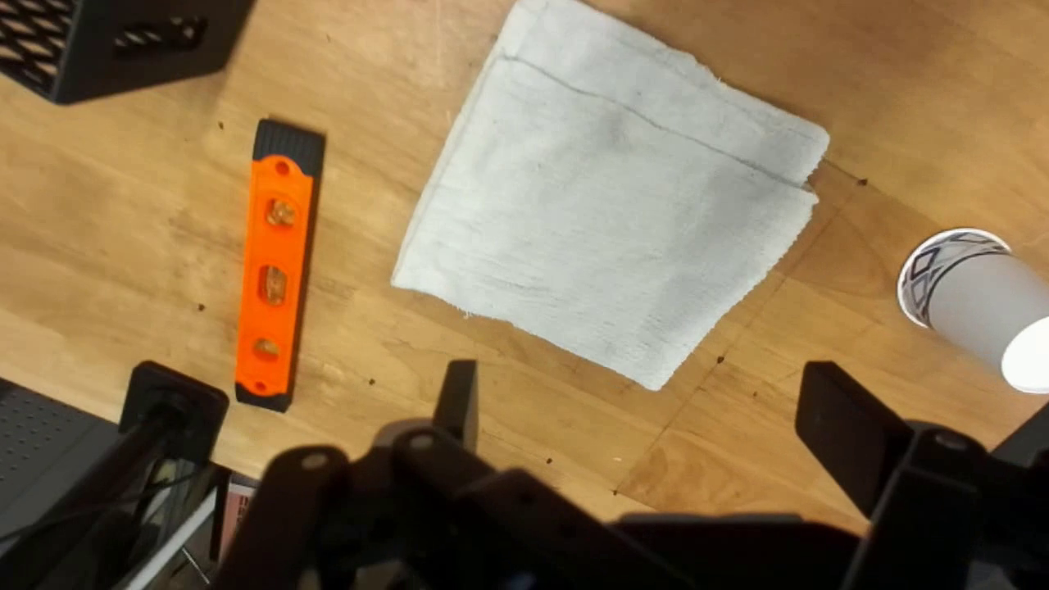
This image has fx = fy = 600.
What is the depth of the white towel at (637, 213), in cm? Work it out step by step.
Real span ≈ 22.8 cm
Endpoints: (452, 128), (766, 273)
Span in the image = √((766 − 452)² + (273 − 128)²) = 346 px
Distance = focal length × real span ÷ span in the image = 600 × 22.8 ÷ 346 = 39.5 cm
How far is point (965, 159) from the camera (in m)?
0.37
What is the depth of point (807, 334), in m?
0.43
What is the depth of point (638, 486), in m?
0.51
